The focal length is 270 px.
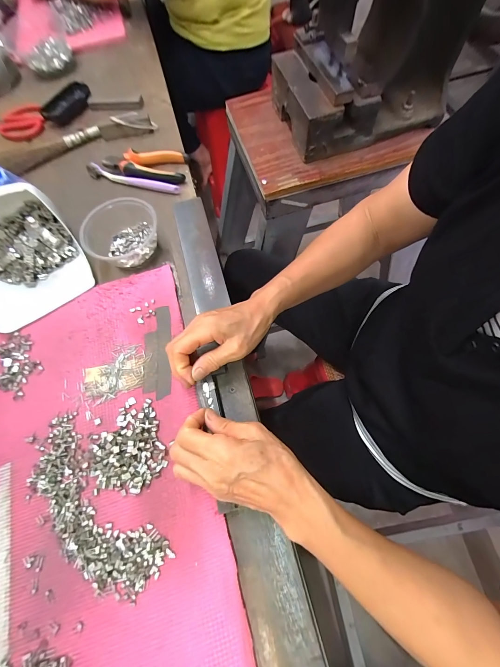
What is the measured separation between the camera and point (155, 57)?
640 millimetres

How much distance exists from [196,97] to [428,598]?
142.7 centimetres

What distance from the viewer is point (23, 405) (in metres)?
0.339

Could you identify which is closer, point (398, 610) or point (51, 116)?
point (398, 610)

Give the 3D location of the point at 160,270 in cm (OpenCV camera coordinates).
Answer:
(-13.1, -9.1, 39.9)

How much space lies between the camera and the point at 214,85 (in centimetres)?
100.9

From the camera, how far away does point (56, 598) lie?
266 mm

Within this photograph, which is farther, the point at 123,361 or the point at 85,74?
the point at 85,74

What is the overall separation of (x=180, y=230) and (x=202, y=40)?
0.837 m

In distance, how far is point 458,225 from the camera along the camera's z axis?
23.9 centimetres

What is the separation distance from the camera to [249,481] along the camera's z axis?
0.232m

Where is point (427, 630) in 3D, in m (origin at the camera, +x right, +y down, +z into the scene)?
(0.131, 0.220, 0.203)

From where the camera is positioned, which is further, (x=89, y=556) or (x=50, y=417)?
(x=50, y=417)

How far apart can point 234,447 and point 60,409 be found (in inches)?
9.40

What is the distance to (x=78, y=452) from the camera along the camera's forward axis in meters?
0.312

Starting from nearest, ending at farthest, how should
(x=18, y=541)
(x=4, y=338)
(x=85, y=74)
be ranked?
(x=18, y=541) → (x=4, y=338) → (x=85, y=74)

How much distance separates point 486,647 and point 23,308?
0.590m

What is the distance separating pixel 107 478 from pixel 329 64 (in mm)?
746

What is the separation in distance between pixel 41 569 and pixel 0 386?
0.699ft

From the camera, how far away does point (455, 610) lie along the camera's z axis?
20.7 centimetres

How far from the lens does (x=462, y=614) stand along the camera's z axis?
0.679 ft

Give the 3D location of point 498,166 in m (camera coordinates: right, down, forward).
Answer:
(0.182, -0.122, 0.200)

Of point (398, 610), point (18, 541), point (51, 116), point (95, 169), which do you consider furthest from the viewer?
point (51, 116)
